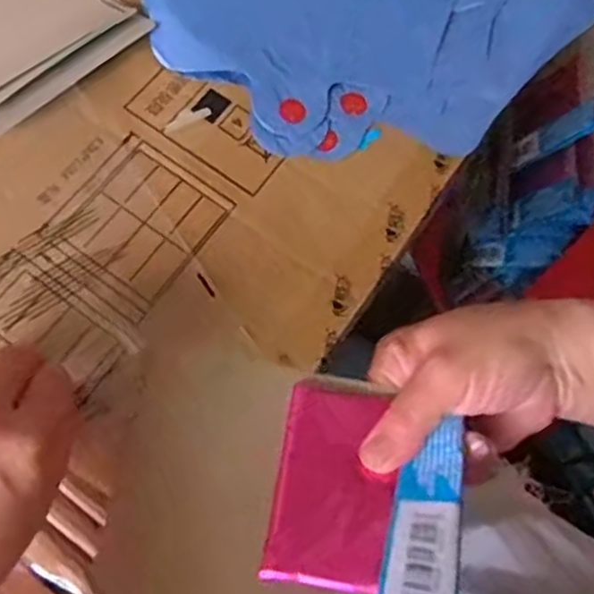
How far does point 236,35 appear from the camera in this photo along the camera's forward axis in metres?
0.388

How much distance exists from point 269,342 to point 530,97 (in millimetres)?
394

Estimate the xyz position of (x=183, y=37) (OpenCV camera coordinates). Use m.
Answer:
(-0.064, -0.148, 0.381)

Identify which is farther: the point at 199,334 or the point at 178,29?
the point at 178,29

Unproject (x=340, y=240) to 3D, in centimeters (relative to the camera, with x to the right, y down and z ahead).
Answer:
(2.3, -3.1, 36.8)

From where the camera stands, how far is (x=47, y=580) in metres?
0.298

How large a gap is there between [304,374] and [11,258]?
0.159 metres

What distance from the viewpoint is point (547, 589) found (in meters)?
0.440

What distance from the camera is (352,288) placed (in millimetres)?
359

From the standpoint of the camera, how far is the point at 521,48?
41.3cm

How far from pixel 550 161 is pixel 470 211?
0.284 feet

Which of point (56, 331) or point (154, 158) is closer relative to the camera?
point (56, 331)

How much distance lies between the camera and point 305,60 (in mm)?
393

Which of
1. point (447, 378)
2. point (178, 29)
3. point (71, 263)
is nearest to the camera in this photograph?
point (447, 378)

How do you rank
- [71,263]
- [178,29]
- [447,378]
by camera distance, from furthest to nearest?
[178,29] > [71,263] > [447,378]

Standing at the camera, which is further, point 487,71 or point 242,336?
point 487,71

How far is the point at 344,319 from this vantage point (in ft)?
1.159

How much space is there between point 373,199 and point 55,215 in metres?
0.170

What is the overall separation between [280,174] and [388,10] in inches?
5.21

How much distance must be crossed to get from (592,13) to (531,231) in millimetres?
247

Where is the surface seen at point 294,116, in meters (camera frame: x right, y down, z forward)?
(-0.002, -0.101, 0.381)

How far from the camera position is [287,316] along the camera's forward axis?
0.349m

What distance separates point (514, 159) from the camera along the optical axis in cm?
63.4
